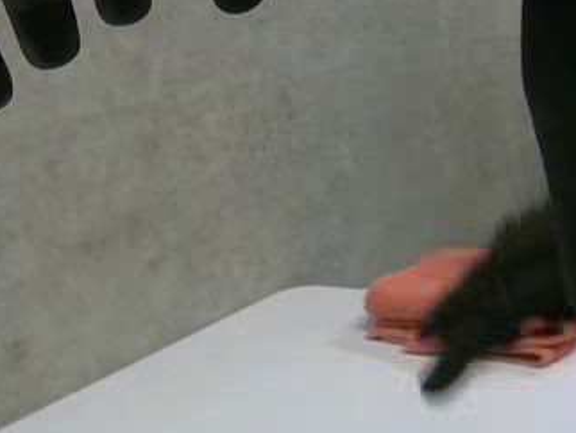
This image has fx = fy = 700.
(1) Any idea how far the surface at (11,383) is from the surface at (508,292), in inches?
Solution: 24.7
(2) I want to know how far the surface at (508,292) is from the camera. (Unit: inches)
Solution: 10.2
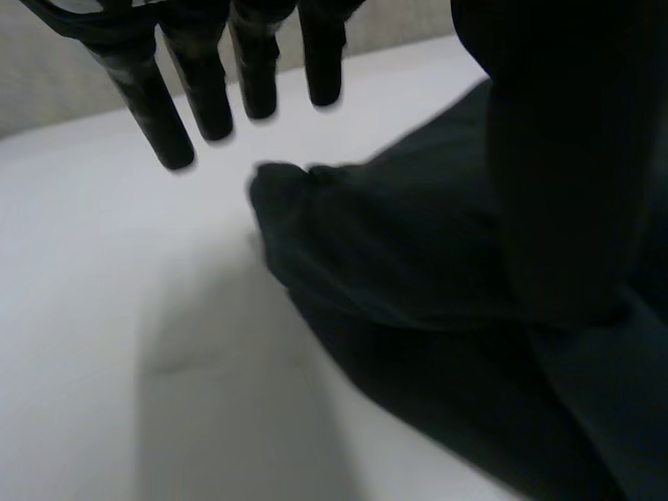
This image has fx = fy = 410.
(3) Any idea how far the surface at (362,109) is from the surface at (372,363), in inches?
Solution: 13.1
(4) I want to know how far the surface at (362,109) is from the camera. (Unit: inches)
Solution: 17.0
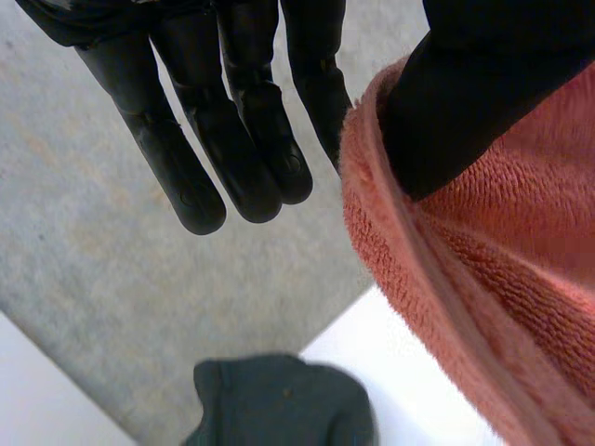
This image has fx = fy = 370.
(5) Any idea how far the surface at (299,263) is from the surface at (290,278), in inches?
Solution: 1.4
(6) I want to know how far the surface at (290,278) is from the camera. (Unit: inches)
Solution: 28.2
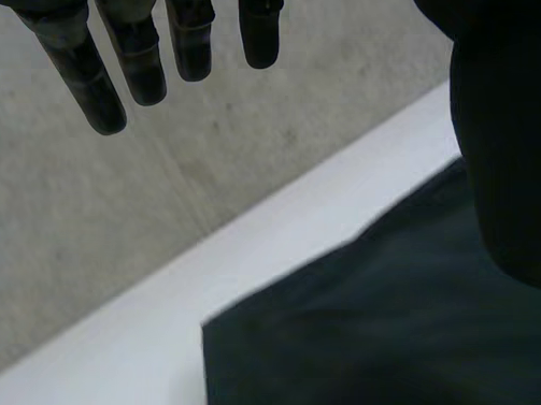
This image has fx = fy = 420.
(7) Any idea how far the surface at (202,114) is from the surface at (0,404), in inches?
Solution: 18.9
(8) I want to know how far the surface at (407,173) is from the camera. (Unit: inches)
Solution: 20.2
